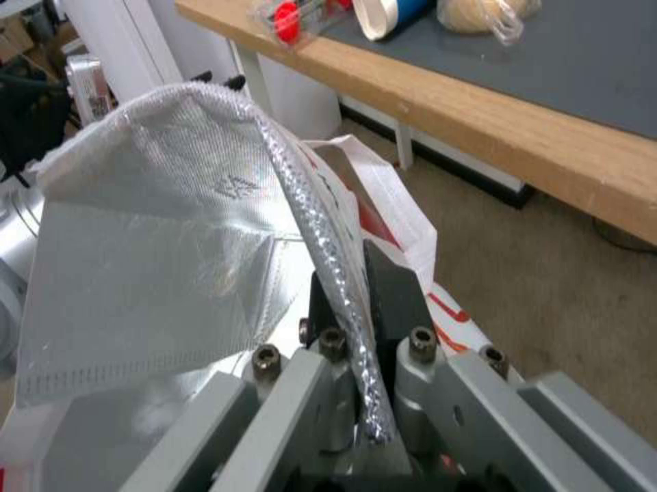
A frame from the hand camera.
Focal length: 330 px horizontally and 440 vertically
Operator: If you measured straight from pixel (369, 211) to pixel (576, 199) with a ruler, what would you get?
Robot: Approximately 4.8 in.
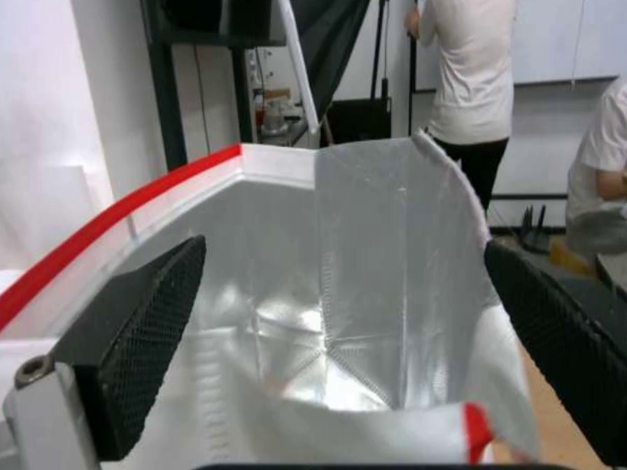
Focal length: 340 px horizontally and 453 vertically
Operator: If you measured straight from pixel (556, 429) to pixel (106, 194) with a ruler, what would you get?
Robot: Approximately 33.8 in.
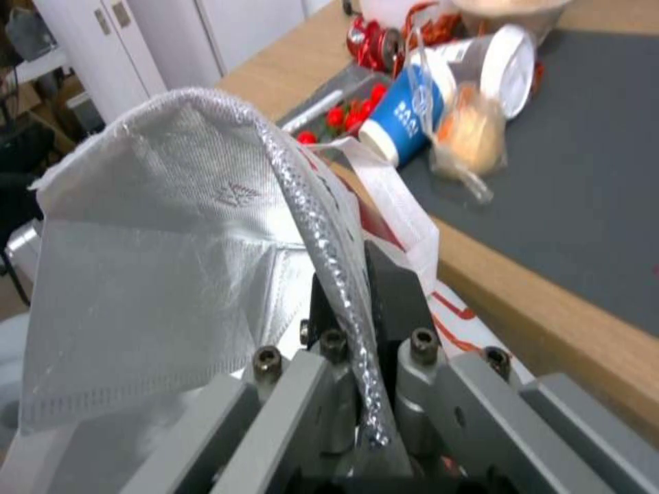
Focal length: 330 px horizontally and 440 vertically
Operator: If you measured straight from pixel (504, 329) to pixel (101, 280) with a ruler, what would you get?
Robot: Approximately 12.2 in.
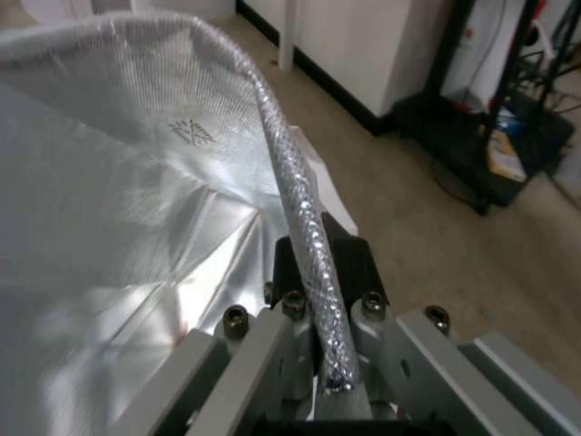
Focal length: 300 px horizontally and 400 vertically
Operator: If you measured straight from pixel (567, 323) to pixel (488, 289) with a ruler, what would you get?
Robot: Approximately 7.3 in.
